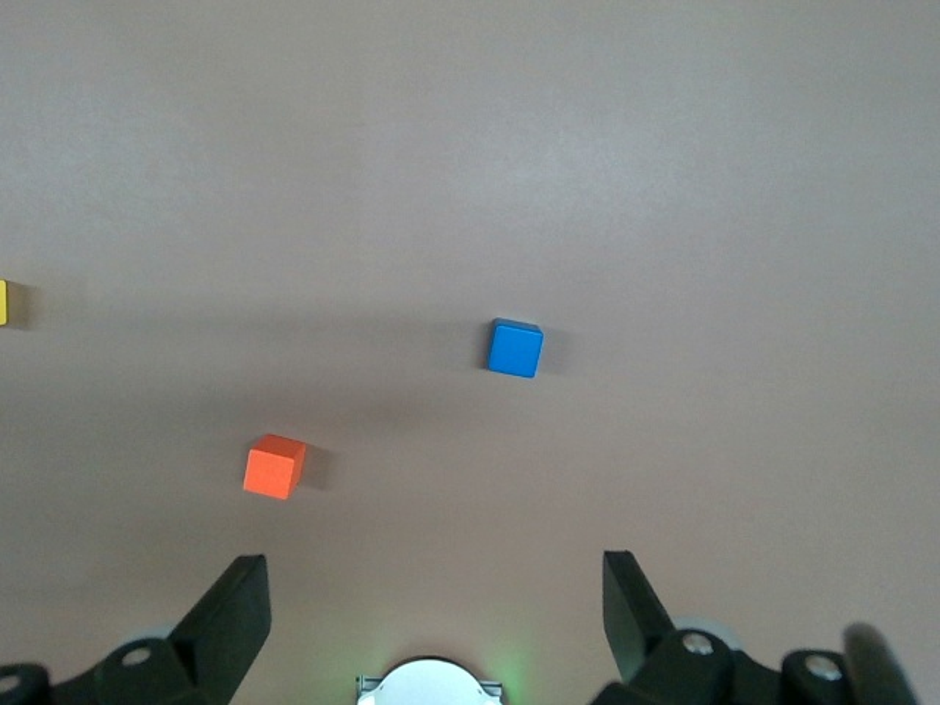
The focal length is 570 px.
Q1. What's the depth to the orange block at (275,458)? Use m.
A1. 0.613 meters.

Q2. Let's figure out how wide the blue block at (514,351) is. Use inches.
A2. 2.0 inches.

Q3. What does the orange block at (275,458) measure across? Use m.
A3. 0.058 meters.

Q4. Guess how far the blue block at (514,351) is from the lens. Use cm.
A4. 59.0 centimeters.

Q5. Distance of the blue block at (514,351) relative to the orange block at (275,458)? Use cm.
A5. 28.3 centimeters.

